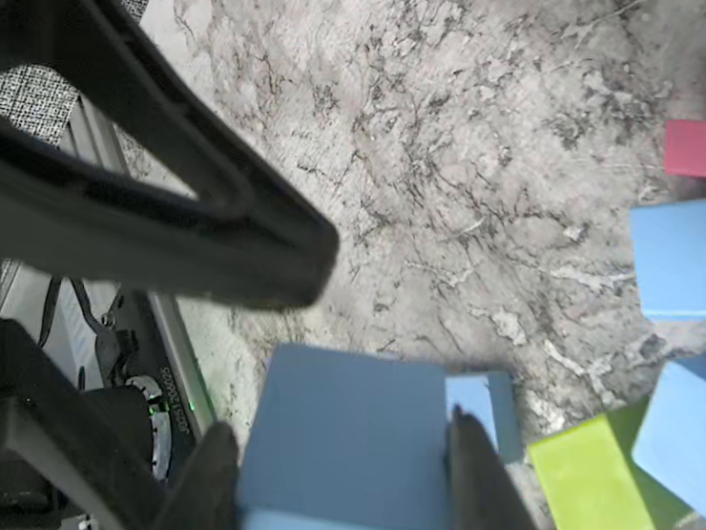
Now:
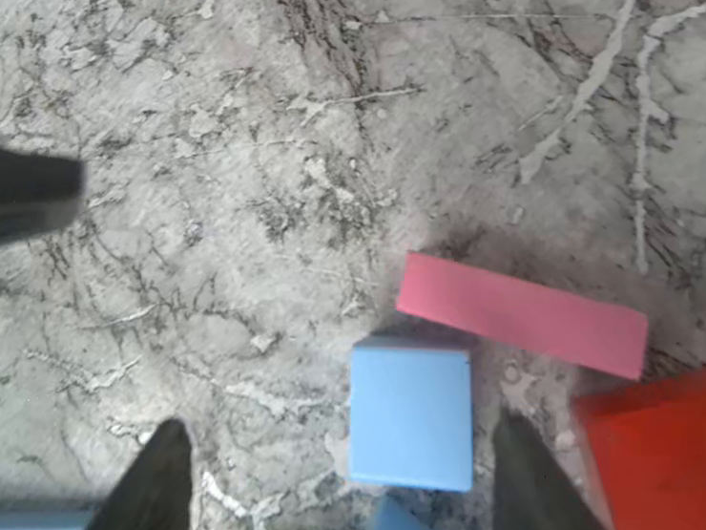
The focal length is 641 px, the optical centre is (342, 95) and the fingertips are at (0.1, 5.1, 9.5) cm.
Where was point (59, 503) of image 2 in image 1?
[446, 367]
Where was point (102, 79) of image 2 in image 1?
[422, 57]
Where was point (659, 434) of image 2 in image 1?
out of view
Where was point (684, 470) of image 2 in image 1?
out of view
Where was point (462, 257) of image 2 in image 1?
out of view
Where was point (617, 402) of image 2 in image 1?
out of view
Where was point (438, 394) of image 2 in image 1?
out of view
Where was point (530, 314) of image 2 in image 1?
out of view
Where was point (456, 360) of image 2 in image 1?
out of view
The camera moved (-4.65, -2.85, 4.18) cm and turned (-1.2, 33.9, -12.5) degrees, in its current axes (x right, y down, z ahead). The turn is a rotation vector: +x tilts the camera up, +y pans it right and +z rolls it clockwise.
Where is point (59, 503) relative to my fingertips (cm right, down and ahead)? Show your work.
Same point in image 1: (446, 367)
Lens distortion: small
Corrected for the turn = (446, 367) rotated by (1.2, -33.9, 12.5) degrees = (-20, 354)
Disparity in y = 354 - 503 = -149 px
Pixels from centre = 354 - 95 = 259 px
Depth = (focal length * move down - pixels from centre * move ahead) / disparity = (641 * (-2.85) - 259 * 4.18) / (-149) = (-1826.85 - 1082.62) / (-149) = -2909.47 / (-149) = 19.5 cm
Right of the camera ≈ -8.6 cm
Down from the camera ≈ 11.6 cm
Offset = (right, down, depth) - fingertips = (-8.6, 11.6, 19.5) - (0.1, 5.1, 9.5) = (-8.7, 6.5, 10.0) cm
Between the fingers? no
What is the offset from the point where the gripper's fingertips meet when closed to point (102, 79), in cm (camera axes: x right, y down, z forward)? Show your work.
Same point in image 1: (422, 57)
Lens distortion: small
Corrected for the turn = (422, 57) rotated by (1.2, -33.9, 12.5) degrees = (31, 13)
Disparity in x = 31 - 102 = -71 px
Pixels from centre = 31 - 342 = -311 px
Depth = (focal length * move right - pixels from centre * move ahead) / disparity = (641 * (-4.65) - (-311) * 4.18) / (-71) = (-2980.65 - (-1299.98)) / (-71) = -1680.67 / (-71) = 23.7 cm
Right of the camera = (x - centre x) * depth / focal length = (102 - 342) * 23.7 / 641 = -8.9 cm
Down from the camera = (y - centre y) * depth / focal length = (79 - 95) * 23.7 / 641 = -0.6 cm
Offset = (right, down, depth) - fingertips = (-8.9, -0.6, 23.7) - (0.1, 5.1, 9.5) = (-9.0, -5.7, 14.2) cm
Between the fingers? no
